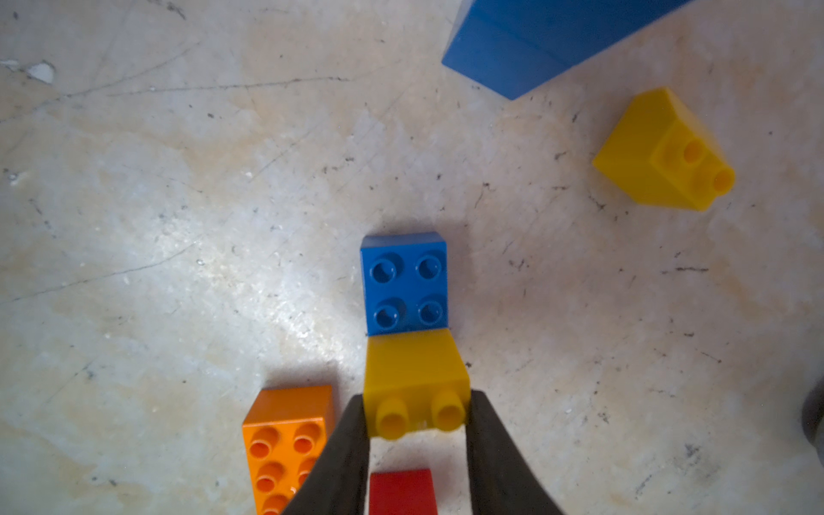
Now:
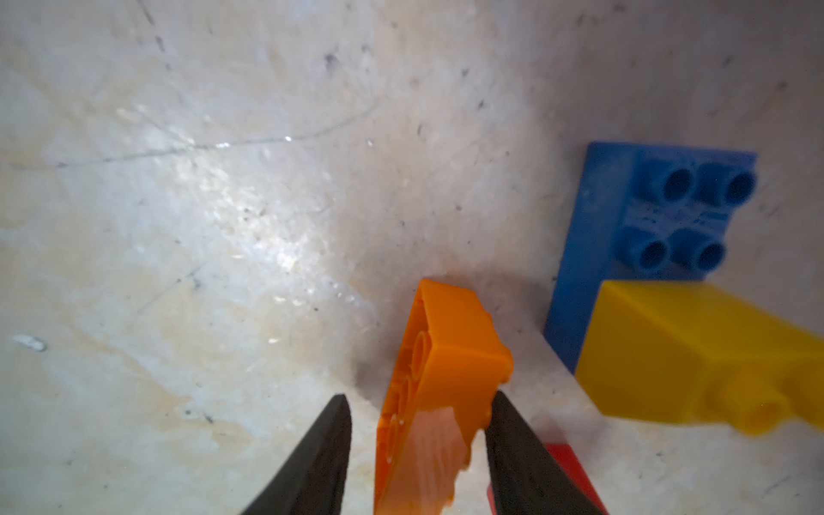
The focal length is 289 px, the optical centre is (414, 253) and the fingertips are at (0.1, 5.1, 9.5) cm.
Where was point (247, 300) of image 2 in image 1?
[130, 381]
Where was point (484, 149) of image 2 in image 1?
[283, 254]
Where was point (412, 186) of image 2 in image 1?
[237, 286]
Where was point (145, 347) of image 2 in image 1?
[54, 428]
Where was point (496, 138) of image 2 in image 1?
[290, 246]
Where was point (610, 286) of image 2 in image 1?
[370, 340]
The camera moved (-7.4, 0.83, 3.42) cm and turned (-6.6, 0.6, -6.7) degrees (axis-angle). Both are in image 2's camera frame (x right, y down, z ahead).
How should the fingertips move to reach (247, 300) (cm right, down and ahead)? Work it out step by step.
Same point in image 1: (130, 381)
Lens distortion: small
Corrected for the turn = (130, 381) rotated by (6.6, -0.6, 6.7) degrees = (124, 311)
Parallax in x = 124 - 247 = -123 px
Pixels from centre = 124 - 414 = -290 px
Depth = (focal length * move right - pixels from centre * move ahead) / parallax = (289 * (-7.4) - (-290) * 3.42) / (-123) = (-2138.6 - (-991.8)) / (-123) = -1146.8 / (-123) = 9.3 cm
Right of the camera = (x - centre x) * depth / focal length = (247 - 414) * 9.3 / 289 = -5.4 cm
Down from the camera = (y - centre y) * depth / focal length = (300 - 253) * 9.3 / 289 = 1.5 cm
From the fingertips = (right, down, depth) - fingertips = (-5.4, 1.5, 9.3) - (0.1, 5.1, 9.5) = (-5.5, -3.6, -0.2) cm
Is that point where the fingertips would close? no
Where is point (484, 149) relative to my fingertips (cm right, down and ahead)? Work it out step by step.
Same point in image 1: (283, 254)
Lens distortion: small
Corrected for the turn = (283, 254) rotated by (6.6, -0.6, 6.7) degrees = (281, 205)
Parallax in x = 281 - 484 = -203 px
Pixels from centre = 281 - 414 = -133 px
Depth = (focal length * move right - pixels from centre * move ahead) / parallax = (289 * (-7.4) - (-133) * 3.42) / (-203) = (-2138.6 - (-454.86)) / (-203) = -1683.74 / (-203) = 8.3 cm
Right of the camera: about 2.0 cm
Down from the camera: about -2.8 cm
From the fingertips = (right, down, depth) - fingertips = (2.0, -2.8, 8.3) - (0.1, 5.1, 9.5) = (1.9, -7.9, -1.2) cm
Is that point where the fingertips would close? no
